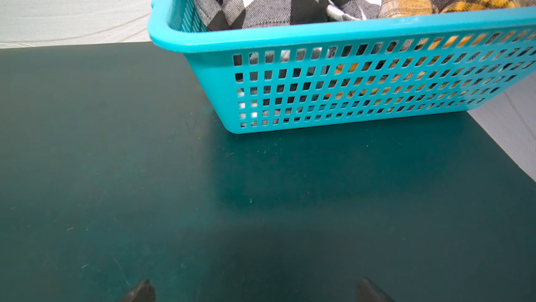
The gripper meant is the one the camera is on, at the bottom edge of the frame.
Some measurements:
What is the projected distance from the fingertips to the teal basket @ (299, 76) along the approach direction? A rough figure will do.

12 cm

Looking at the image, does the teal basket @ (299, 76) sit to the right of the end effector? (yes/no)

yes

